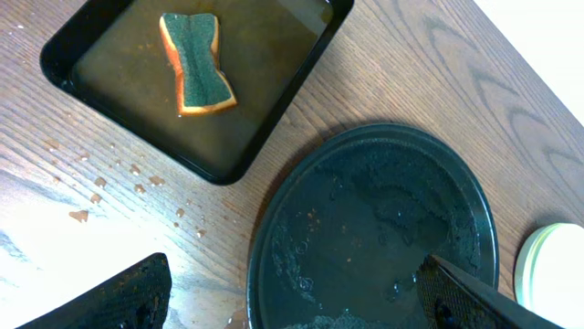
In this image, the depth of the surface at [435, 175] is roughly 40.7 centimeters.
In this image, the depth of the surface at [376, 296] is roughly 36.3 centimeters.
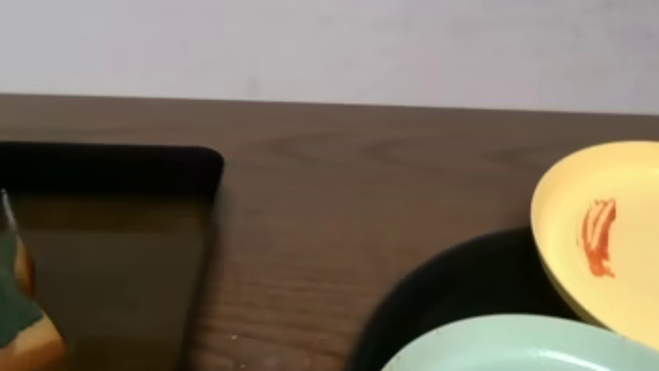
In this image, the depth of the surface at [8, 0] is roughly 53.6 centimeters.
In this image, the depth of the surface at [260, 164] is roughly 49.2 centimeters.
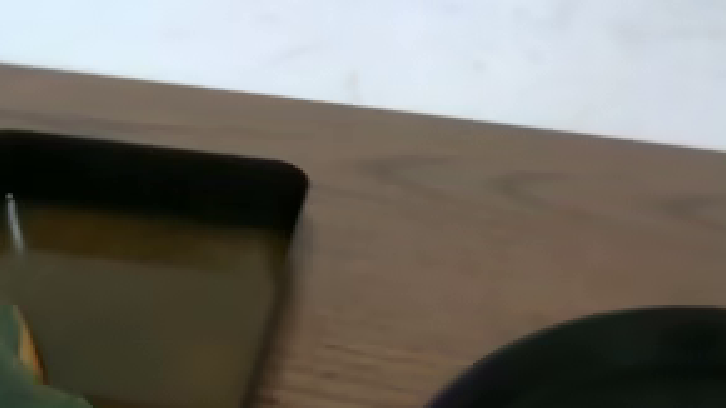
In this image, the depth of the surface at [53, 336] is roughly 35.9 centimeters.
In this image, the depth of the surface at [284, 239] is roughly 44.2 centimeters.
